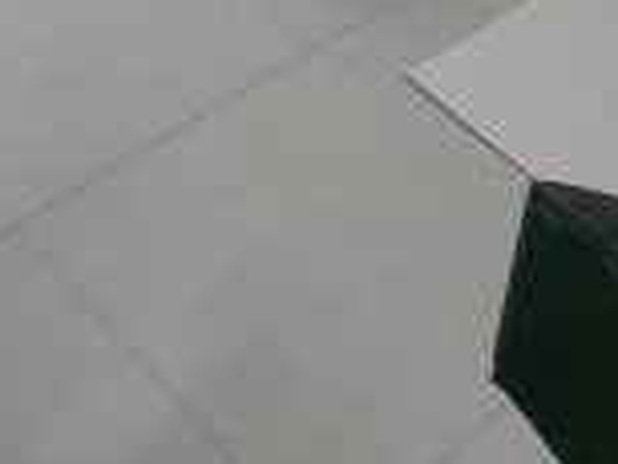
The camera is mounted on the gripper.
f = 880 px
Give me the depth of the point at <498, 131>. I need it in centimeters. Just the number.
22.2
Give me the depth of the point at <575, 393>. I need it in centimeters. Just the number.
9.8
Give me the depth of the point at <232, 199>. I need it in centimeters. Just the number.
19.3
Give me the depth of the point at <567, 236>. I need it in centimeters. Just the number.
9.9
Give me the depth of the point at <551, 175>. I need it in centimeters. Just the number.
21.6
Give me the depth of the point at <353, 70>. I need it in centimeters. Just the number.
22.6
